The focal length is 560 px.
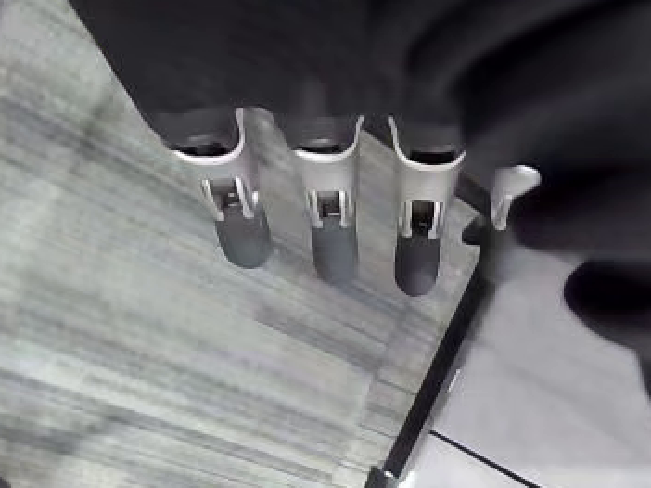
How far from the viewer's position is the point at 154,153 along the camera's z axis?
61.3 centimetres

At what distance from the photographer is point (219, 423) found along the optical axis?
0.64 meters

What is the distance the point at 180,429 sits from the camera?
62.2cm

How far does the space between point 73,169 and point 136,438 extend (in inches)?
10.89

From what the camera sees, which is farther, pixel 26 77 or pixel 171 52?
pixel 26 77

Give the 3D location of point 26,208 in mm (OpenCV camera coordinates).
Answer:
(-272, -27, 572)

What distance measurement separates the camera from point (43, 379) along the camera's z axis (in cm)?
57.4

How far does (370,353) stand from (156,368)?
10.22 inches

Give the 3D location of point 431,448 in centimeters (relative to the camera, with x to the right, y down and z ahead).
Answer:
(12.1, 23.5, 61.1)

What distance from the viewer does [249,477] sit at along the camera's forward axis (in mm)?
653

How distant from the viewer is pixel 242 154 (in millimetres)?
134

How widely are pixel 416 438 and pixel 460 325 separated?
149mm

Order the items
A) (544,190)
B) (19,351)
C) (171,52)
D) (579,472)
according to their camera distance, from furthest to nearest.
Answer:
(19,351)
(579,472)
(171,52)
(544,190)

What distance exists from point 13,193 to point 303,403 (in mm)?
364

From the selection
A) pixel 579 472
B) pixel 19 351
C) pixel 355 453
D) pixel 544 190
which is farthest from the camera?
pixel 355 453

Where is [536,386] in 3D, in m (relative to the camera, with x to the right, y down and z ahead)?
(0.214, 0.144, 0.535)

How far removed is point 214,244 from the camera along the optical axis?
0.64 m

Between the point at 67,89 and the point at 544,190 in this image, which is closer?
the point at 544,190

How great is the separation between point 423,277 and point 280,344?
20.05 inches

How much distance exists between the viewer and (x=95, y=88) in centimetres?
59.3

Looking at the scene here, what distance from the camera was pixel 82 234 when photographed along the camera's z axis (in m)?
0.59

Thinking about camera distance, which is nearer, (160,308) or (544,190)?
(544,190)

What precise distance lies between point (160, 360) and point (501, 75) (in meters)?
0.60
